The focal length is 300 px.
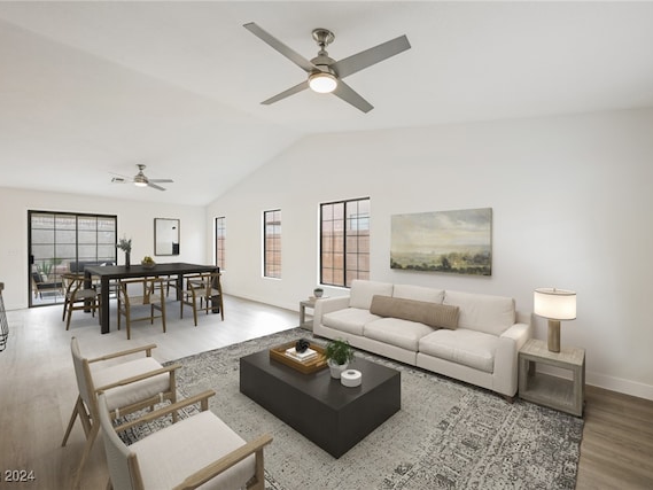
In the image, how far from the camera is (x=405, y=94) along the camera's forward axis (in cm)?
314

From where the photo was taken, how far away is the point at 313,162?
5.63 metres

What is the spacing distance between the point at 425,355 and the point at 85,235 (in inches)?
317

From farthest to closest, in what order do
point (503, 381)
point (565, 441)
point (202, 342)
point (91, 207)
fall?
1. point (91, 207)
2. point (202, 342)
3. point (503, 381)
4. point (565, 441)

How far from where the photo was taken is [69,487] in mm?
1803

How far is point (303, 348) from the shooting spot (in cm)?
274

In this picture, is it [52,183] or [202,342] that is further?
[52,183]

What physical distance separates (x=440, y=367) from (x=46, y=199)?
8.24 meters

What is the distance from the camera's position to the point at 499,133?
138 inches

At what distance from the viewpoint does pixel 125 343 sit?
13.9ft

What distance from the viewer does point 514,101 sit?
2925mm

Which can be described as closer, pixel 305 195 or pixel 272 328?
pixel 272 328

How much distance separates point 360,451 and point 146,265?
5.48 metres

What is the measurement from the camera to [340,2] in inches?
78.0

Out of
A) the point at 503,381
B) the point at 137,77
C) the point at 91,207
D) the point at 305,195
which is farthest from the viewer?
the point at 91,207

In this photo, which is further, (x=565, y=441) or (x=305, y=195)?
(x=305, y=195)

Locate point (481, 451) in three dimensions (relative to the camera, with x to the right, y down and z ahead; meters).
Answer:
(1.07, 1.42, 2.03)

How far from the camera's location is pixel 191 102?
4.13 m

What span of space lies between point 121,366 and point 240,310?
3.86 meters

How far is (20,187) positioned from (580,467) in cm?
924

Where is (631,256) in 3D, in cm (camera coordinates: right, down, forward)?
(289, 11, 274)

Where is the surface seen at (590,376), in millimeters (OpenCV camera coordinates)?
(2678, 1335, 2957)

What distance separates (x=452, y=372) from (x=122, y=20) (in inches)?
165
